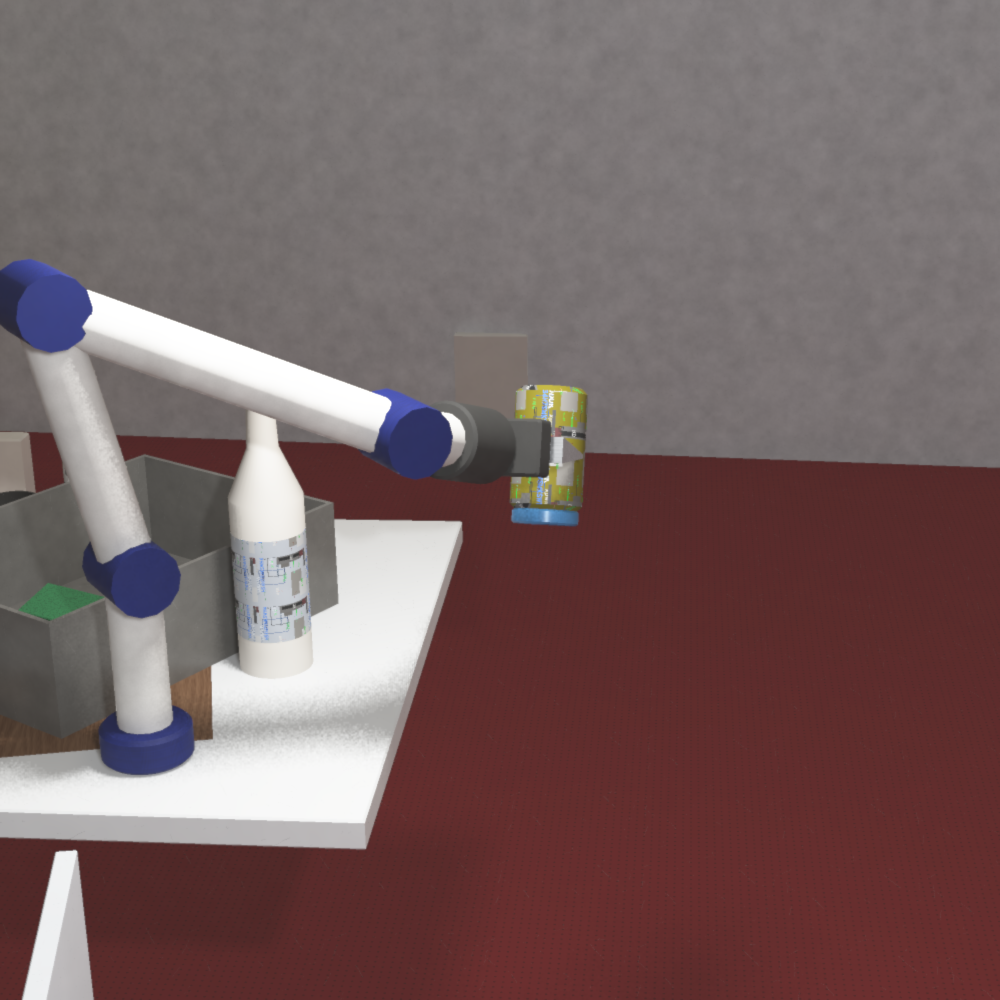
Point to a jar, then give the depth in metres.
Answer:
(563, 478), 1.891 metres

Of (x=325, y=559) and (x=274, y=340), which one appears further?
(x=274, y=340)

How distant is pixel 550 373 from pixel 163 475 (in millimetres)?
2972

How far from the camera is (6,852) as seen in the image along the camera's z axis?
3.215 meters

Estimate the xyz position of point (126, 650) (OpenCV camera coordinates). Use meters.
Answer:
(-0.339, 0.137, 1.702)

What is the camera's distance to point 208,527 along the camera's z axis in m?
2.188

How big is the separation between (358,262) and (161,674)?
347.7 cm

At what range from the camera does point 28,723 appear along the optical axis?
1827mm

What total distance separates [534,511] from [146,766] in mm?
461

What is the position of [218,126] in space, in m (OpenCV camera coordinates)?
(-0.757, -1.005, 5.043)

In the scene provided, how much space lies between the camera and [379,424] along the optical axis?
1.656 m

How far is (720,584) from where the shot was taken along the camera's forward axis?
14.011ft

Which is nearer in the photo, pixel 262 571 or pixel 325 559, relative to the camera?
pixel 262 571

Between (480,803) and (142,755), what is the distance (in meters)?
1.680

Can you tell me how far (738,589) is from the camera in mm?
4241

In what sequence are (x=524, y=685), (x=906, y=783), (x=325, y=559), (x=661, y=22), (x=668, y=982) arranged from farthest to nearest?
(x=661, y=22) > (x=524, y=685) > (x=906, y=783) > (x=668, y=982) > (x=325, y=559)

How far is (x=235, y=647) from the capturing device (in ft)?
6.479

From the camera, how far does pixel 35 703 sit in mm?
1810
